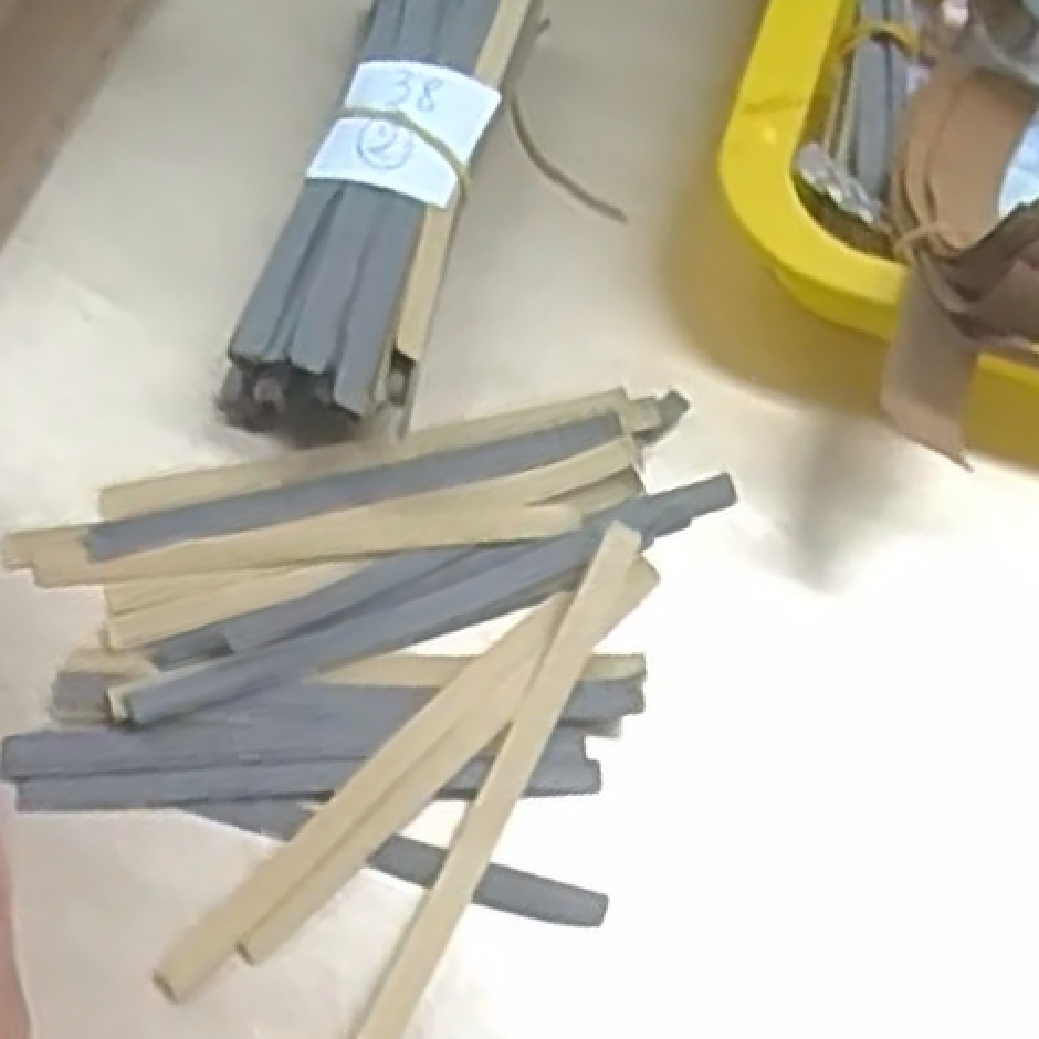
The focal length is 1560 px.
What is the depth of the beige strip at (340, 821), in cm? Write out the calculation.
Opposite edges: (165, 996), (559, 609)
Physical span ≈ 12.5 cm
Span in the image = √((559 − 165)² + (996 − 609)²) = 552 px
Depth = focal length × physical span ÷ span in the image = 1560 × 12.5 ÷ 552 = 35.3 cm
